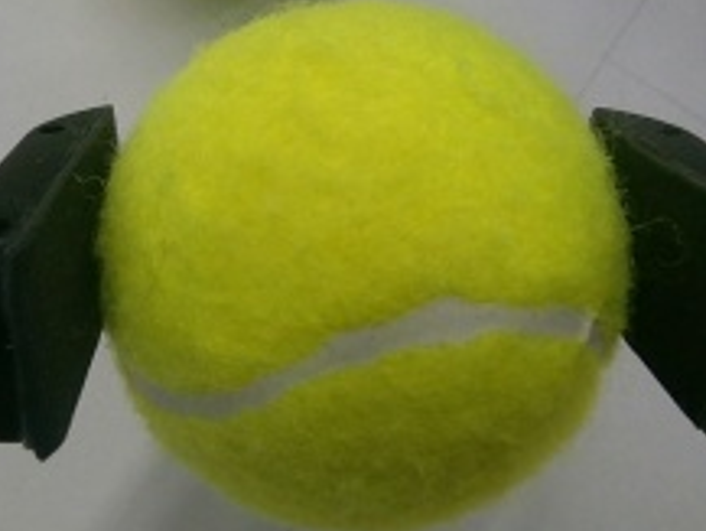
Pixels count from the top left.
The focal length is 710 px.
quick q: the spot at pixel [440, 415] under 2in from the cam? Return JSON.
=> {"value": false}
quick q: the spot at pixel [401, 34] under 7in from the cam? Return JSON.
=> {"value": true}
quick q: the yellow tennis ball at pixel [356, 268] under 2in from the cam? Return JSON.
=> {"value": false}
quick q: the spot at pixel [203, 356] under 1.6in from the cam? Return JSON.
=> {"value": false}
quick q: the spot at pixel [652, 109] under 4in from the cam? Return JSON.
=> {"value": false}
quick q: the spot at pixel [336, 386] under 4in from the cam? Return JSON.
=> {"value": true}
